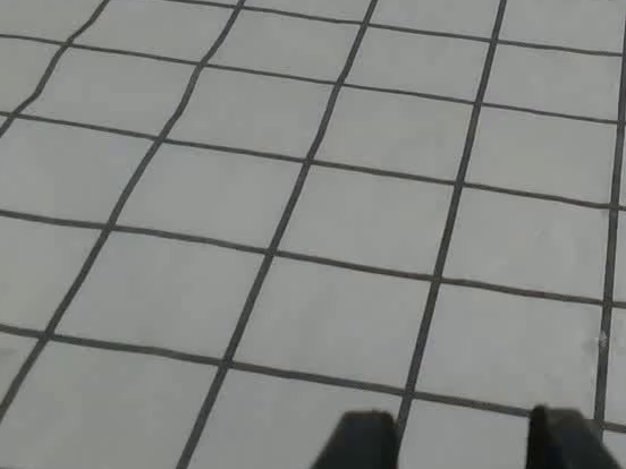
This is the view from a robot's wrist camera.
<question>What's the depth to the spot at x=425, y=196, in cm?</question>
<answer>The range from the camera to the spot at x=425, y=196 is 30.9 cm.</answer>
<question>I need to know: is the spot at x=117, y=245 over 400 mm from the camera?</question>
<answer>no</answer>
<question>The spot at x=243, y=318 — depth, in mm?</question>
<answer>The camera is separated from the spot at x=243, y=318 by 279 mm.</answer>
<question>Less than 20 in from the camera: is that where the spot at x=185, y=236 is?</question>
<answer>yes</answer>
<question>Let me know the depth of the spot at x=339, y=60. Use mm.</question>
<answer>Looking through the camera, the spot at x=339, y=60 is about 360 mm away.</answer>
